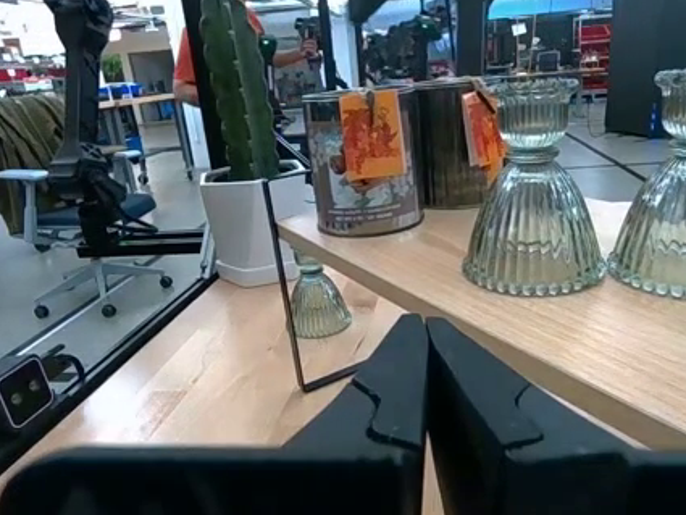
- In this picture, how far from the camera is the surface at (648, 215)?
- 22.4 centimeters.
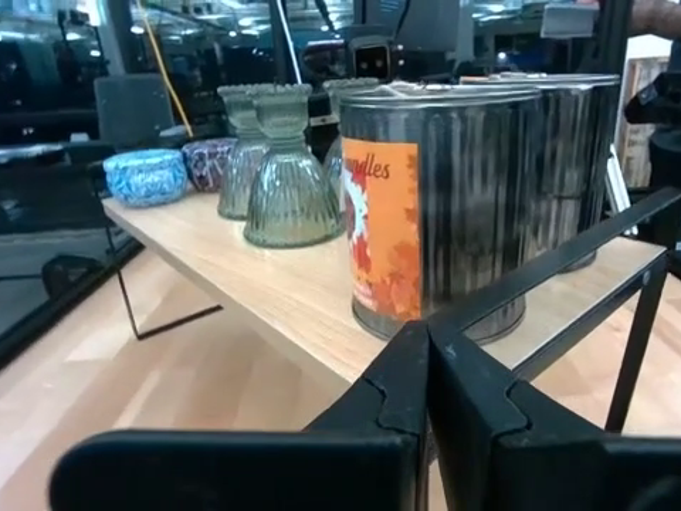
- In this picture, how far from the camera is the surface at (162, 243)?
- 31.0 centimeters.
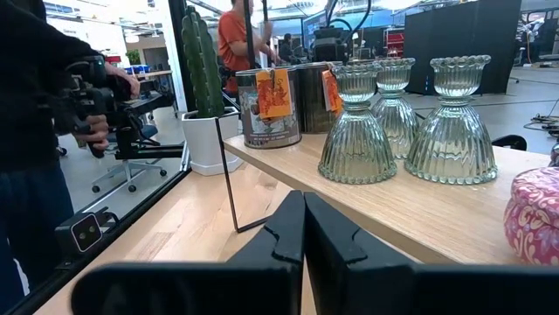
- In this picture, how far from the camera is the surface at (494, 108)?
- 397.7 centimeters.
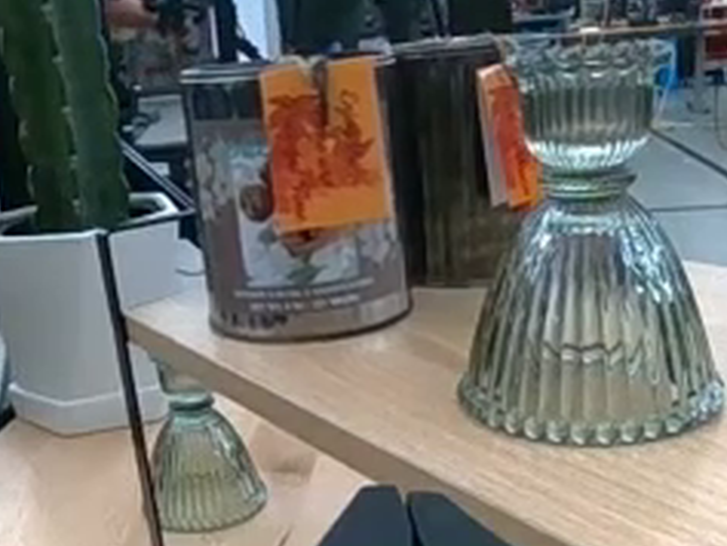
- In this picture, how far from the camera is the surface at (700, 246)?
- 392.6 centimeters.
